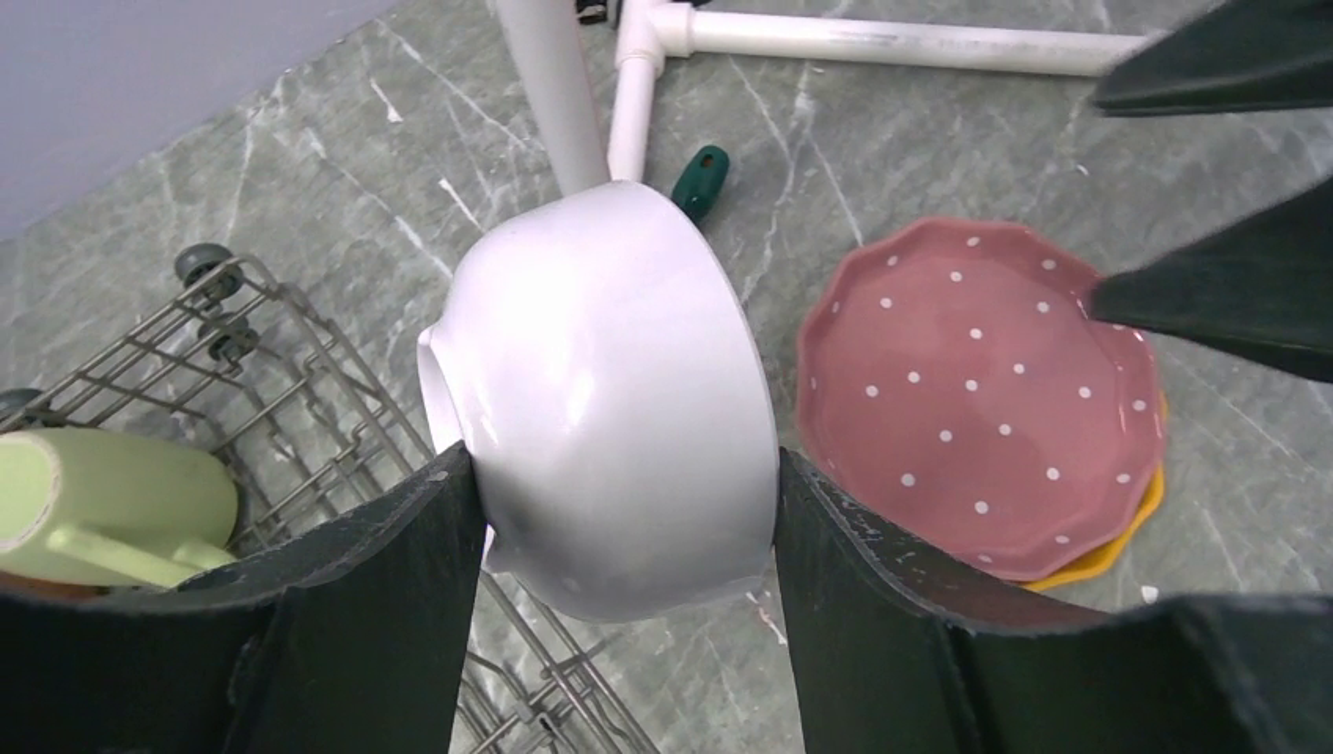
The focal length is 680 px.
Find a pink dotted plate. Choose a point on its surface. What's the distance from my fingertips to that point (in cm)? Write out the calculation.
Where the fingertips would meet: pixel (636, 461), depth ~ 14.9 cm
Pink dotted plate: pixel (978, 420), depth ~ 36.5 cm
Ahead = object depth - fingertip depth = 36.5 - 14.9 = 21.6 cm
Right of the fingertips ~ 17.5 cm
Down from the fingertips ~ 0.4 cm
Total distance = sqrt(ahead**2 + right**2 + down**2) = sqrt(21.6**2 + 17.5**2 + 0.4**2) = 27.8 cm
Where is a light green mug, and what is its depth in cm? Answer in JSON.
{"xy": [118, 501], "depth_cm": 33.0}
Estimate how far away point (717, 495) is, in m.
0.13
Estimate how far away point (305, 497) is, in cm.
40.8
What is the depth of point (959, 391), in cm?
36.8
